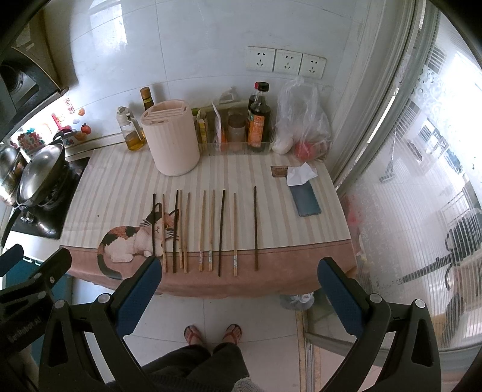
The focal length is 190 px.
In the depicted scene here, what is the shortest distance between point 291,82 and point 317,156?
0.889ft

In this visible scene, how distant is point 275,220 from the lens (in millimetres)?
495

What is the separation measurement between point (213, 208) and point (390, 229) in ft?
1.76

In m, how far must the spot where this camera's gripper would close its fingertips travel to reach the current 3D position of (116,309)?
0.09

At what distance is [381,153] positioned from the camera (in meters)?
0.45

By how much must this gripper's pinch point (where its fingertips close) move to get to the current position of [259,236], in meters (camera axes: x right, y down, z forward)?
(0.043, 0.047, 0.338)

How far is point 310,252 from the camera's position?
448 mm

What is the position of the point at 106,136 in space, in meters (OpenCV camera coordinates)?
(-0.572, -0.289, 0.598)

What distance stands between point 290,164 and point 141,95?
0.58 m

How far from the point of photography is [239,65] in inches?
17.83

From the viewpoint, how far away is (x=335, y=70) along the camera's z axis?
17.65 inches

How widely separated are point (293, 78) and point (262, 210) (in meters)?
0.44

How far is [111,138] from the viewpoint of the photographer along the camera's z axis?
60.9cm

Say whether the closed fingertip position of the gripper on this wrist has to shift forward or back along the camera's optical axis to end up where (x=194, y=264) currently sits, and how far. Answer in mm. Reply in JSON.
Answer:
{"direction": "forward", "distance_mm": 291}

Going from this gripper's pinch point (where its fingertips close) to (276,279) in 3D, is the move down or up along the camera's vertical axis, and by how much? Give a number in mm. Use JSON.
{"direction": "down", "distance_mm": 143}

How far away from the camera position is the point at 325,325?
735mm

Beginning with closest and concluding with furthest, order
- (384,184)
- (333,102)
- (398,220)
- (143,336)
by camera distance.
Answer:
(398,220) < (384,184) < (333,102) < (143,336)

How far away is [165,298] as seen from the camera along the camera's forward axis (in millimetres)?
1000

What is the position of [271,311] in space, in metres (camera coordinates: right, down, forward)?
(0.185, 0.664, 1.008)

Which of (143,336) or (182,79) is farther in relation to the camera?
(143,336)

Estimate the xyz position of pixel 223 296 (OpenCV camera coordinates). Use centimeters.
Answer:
(-5.0, 24.8, 45.5)

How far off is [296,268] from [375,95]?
538 mm

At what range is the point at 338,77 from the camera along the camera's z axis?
1.495ft

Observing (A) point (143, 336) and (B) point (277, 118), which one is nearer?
(B) point (277, 118)

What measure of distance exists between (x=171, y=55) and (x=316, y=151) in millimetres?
564

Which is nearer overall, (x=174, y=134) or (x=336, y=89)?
(x=174, y=134)

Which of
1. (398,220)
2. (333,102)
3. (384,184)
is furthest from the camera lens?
(333,102)
